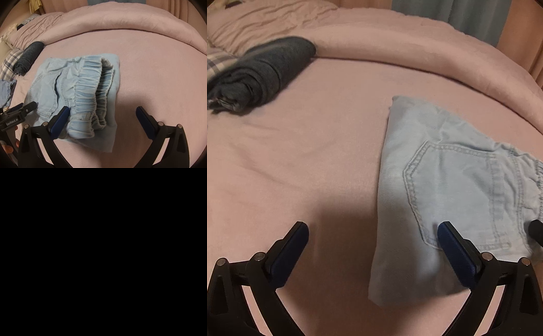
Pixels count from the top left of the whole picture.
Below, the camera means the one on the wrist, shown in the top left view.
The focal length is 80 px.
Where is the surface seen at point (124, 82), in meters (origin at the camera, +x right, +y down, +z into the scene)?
(0.038, -0.003, 0.150)

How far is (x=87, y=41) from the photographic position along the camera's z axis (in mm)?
262

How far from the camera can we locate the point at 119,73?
0.517ft

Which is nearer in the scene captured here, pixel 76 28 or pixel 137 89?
pixel 137 89

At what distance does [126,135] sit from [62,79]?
0.156 m

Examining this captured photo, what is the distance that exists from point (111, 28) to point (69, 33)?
20.2 centimetres

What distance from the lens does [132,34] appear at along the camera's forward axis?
24.2 centimetres

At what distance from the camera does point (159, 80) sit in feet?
0.451

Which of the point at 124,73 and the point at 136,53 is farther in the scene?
the point at 136,53

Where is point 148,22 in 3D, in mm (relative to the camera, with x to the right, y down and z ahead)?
(174, -243, 210)

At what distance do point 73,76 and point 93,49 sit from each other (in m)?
0.123

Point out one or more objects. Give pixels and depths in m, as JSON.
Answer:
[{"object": "bed", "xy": [155, 77], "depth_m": 0.142}, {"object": "puffy waistband", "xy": [90, 98], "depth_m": 0.095}, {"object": "pants", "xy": [77, 93], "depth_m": 0.097}]

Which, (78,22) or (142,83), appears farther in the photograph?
(78,22)

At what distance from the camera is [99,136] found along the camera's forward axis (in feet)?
0.320

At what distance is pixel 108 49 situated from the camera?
213mm

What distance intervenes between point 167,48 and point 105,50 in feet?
0.690

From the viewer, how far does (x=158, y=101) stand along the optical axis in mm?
117

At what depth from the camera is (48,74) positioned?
0.534 ft
